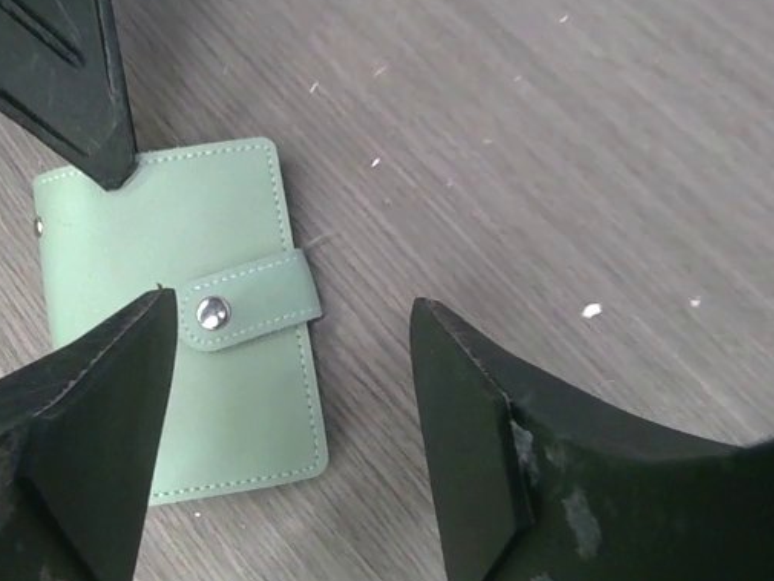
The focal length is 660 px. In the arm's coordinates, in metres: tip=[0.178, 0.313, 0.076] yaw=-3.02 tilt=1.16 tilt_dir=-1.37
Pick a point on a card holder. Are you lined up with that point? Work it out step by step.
Card holder: pixel (184, 233)
Spot straight below the gripper: (324, 342)
Offset right in the image ≈ -0.040 m
Offset up in the image ≈ 0.031 m
Image right, in the arm's axes = (cos(yaw), sin(yaw)) = (cos(-3.02), sin(-3.02)) = (-0.993, -0.121)
Image up, in the arm's axes = (-sin(yaw), cos(yaw)) = (0.121, -0.993)
Move = offset right * image right + offset up * image up = -0.040 * (-0.993, -0.121) + 0.031 * (0.121, -0.993) = (0.043, -0.026) m
New position = tip + move = (0.178, 0.313) + (0.043, -0.026) = (0.221, 0.287) m
Length of the move = sqrt(0.043^2 + (-0.026)^2) = 0.050 m
Lined up (within 0.02 m)? 0.050 >= 0.02, so no
